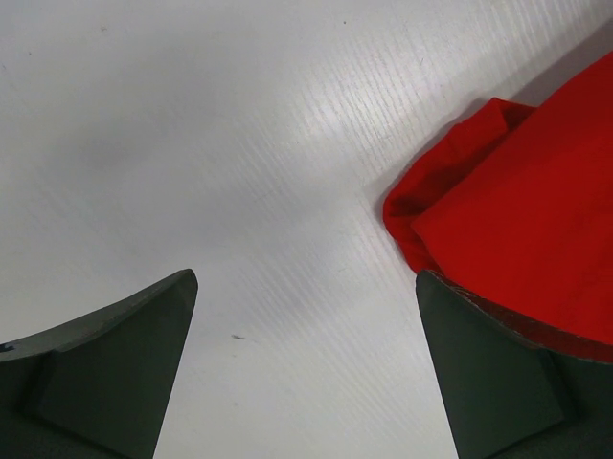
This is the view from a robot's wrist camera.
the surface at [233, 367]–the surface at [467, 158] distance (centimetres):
18.1
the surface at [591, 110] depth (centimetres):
17.0
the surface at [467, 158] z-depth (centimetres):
19.3
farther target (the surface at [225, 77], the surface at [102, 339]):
surface at [225, 77]
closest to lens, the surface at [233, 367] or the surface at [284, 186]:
surface at [284, 186]
